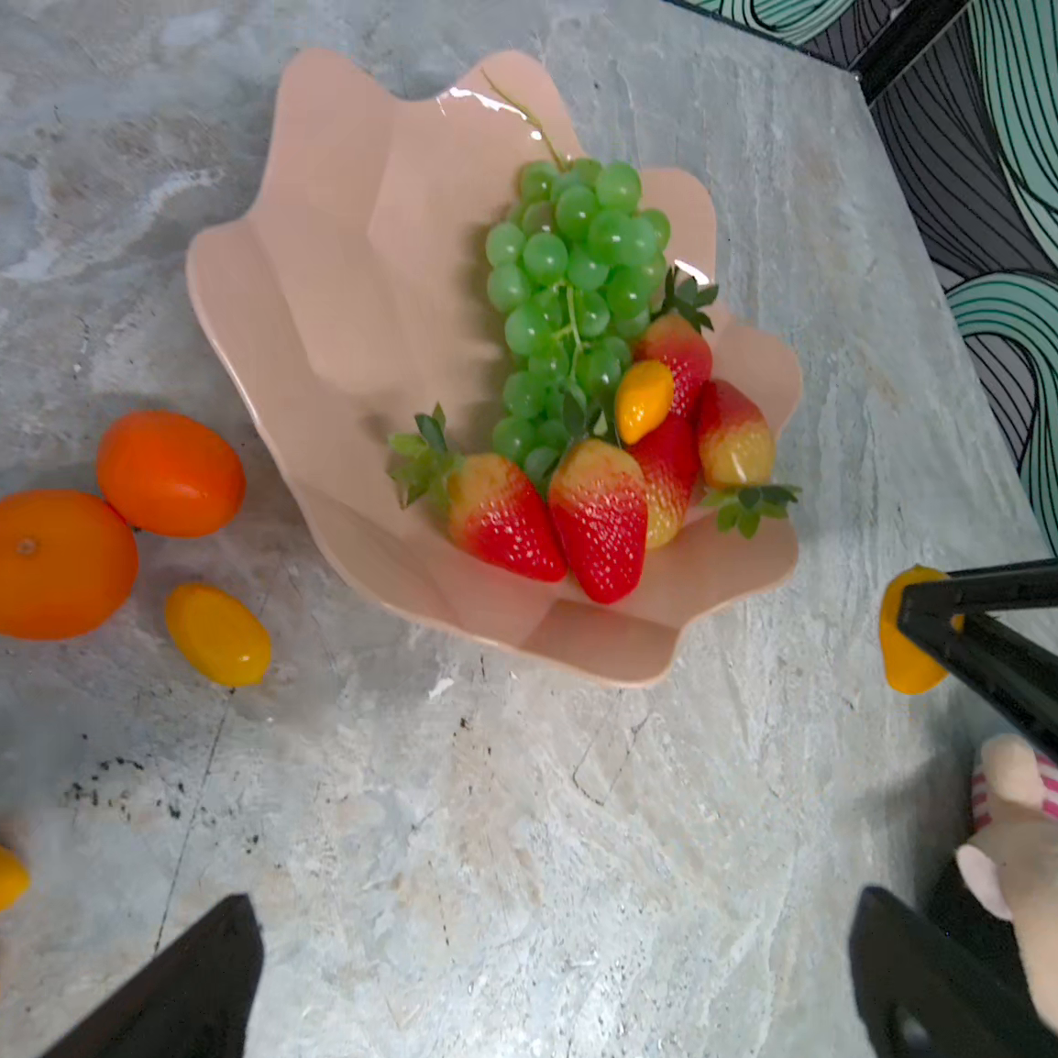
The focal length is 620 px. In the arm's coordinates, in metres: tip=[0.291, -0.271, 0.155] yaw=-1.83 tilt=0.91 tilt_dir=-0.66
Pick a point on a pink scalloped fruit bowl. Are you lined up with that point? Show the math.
Pink scalloped fruit bowl: pixel (340, 269)
Where the gripper would land if lowered straight down: (363, 858)
Error right in the picture ≈ -0.036 m
Error up in the picture ≈ 0.198 m
Picture right, in the arm's axes = (cos(yaw), sin(yaw)) = (cos(-1.83), sin(-1.83)) = (-0.256, -0.967)
Picture up, in the arm's axes = (-sin(yaw), cos(yaw)) = (0.967, -0.256)
Move = error right × picture right + error up × picture up = -0.036 × (-0.256, -0.967) + 0.198 × (0.967, -0.256) = (0.201, -0.016) m
Goal = tip + move = (0.291, -0.271) + (0.201, -0.016) = (0.492, -0.287) m
Distance to move = √(0.201² + (-0.016)²) = 0.202 m
Lined up (within 0.02 m)? 0.202 ≥ 0.02, so no
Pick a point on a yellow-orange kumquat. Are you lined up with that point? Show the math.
Yellow-orange kumquat: pixel (901, 658)
Where the gripper would land if lowered straight down: (363, 858)
Error right in the picture ≈ 0.141 m
Error up in the picture ≈ 0.057 m
Picture right, in the arm's axes = (cos(yaw), sin(yaw)) = (cos(-1.83), sin(-1.83)) = (-0.256, -0.967)
Picture up, in the arm's axes = (-sin(yaw), cos(yaw)) = (0.967, -0.256)
Move = error right × picture right + error up × picture up = 0.141 × (-0.256, -0.967) + 0.057 × (0.967, -0.256) = (0.019, -0.151) m
Goal = tip + move = (0.291, -0.271) + (0.019, -0.151) = (0.310, -0.422) m
Distance to move = √(0.019² + (-0.151)²) = 0.152 m
Lined up (within 0.02 m)? 0.152 ≥ 0.02, so no
